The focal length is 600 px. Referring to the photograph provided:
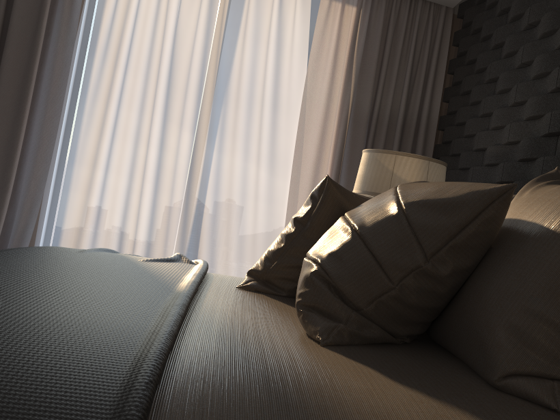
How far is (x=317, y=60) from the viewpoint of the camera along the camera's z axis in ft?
13.2

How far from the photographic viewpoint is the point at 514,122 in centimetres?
287

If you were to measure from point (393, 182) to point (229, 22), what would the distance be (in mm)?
1800

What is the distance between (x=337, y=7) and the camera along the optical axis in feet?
13.3

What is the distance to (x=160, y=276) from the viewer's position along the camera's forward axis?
1681 mm

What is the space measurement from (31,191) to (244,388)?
3.06 metres

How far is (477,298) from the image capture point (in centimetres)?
121

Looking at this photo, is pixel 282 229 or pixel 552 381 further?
pixel 282 229

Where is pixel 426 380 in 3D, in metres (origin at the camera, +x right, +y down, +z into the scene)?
(0.26, 0.30, 1.06)

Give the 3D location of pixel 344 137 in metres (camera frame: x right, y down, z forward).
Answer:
(0.43, -0.48, 3.99)

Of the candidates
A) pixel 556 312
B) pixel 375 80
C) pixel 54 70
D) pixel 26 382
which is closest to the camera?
pixel 26 382

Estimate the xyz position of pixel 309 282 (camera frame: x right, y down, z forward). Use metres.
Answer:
(0.07, 0.16, 1.33)

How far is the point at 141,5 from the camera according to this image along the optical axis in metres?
3.76

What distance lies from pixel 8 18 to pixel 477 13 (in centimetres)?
286

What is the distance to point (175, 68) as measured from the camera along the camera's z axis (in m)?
3.81

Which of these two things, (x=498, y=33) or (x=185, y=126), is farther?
(x=185, y=126)

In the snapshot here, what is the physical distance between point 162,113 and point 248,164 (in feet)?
2.10

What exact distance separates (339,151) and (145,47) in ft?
4.56

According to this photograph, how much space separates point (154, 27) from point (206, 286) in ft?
8.21

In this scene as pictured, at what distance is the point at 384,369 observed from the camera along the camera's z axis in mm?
1091

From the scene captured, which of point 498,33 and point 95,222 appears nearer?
point 498,33

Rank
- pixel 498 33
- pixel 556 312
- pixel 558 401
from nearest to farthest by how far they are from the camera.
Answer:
pixel 558 401 < pixel 556 312 < pixel 498 33

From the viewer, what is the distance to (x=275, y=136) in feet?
13.1
